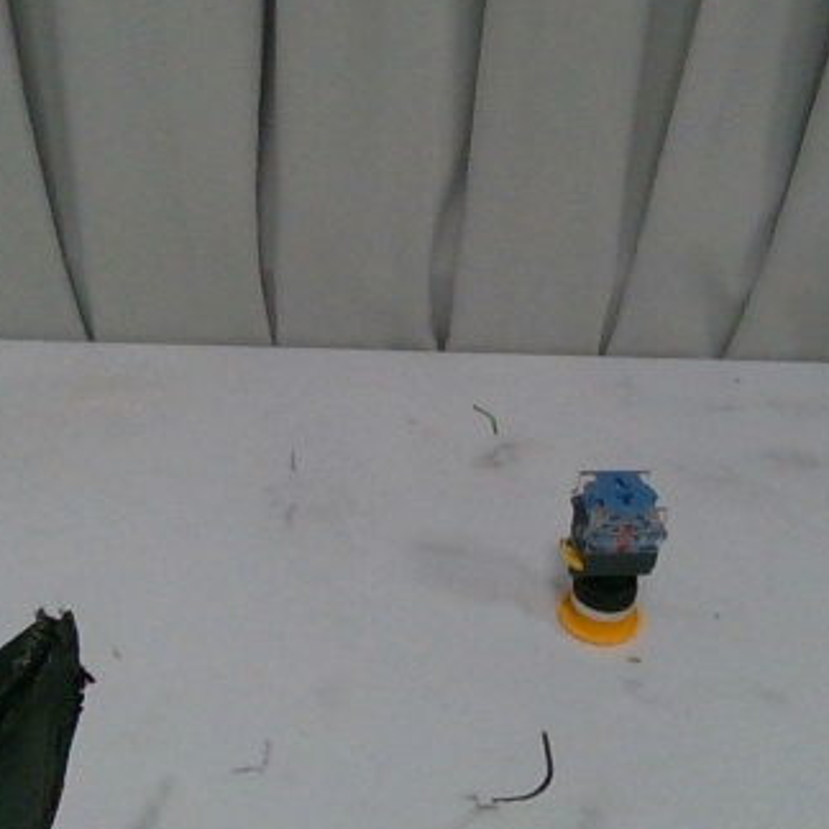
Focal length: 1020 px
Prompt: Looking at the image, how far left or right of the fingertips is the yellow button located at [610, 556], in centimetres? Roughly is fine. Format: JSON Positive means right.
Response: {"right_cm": 9}

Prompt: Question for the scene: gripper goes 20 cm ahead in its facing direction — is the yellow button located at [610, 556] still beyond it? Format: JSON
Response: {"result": true}

